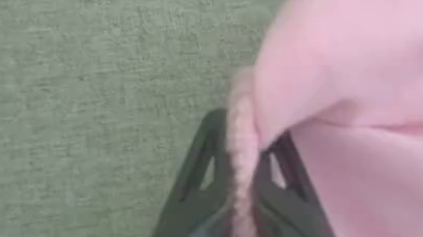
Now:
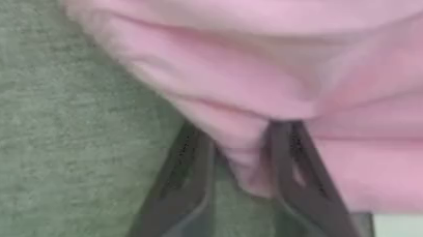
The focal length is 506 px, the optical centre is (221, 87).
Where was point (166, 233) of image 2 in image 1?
on the gripper
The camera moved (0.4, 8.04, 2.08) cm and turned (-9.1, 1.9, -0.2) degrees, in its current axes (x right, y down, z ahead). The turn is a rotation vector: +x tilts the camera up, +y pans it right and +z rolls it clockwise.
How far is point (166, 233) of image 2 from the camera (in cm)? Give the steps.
In image 1: it moves with the camera, so can't triangulate
Depth by eye ~ 7.2 cm
